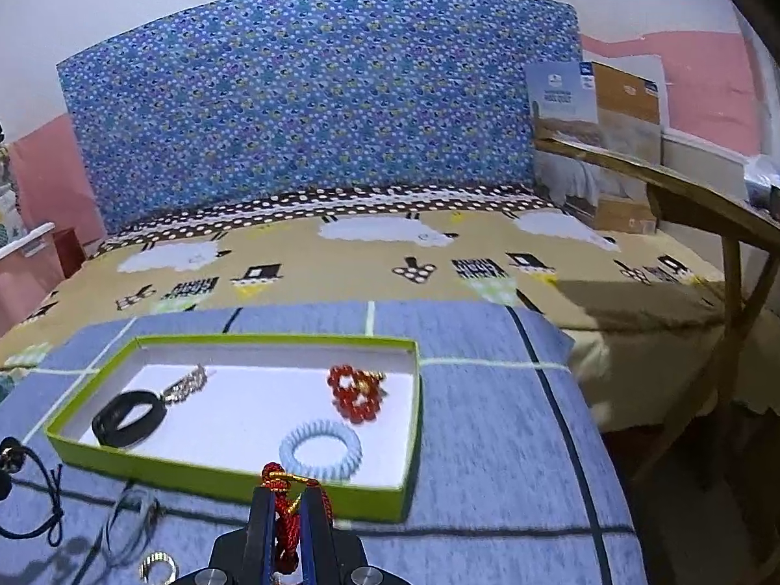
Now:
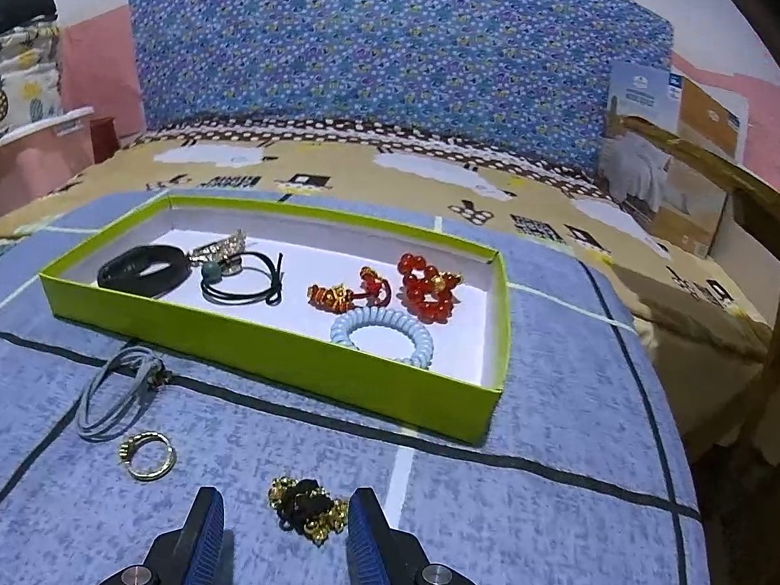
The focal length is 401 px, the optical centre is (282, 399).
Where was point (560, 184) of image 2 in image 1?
[501, 206]
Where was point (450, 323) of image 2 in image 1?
[378, 417]
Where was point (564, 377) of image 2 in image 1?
[482, 441]
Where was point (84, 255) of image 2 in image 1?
[78, 407]
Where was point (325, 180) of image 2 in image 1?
[276, 268]
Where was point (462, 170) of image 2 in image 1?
[404, 221]
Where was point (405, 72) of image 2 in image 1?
[335, 133]
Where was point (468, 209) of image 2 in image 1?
[411, 267]
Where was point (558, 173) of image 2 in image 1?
[498, 193]
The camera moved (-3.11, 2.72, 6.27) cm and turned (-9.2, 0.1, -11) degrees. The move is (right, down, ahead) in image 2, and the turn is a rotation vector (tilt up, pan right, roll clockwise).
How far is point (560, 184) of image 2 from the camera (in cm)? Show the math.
Match in image 1: (501, 206)
Lens distortion: too large to triangulate
Depth by eye ≈ 85.3 cm
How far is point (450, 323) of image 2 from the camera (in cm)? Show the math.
Match in image 1: (378, 417)
Lens distortion: too large to triangulate
Depth by eye ≈ 22.5 cm
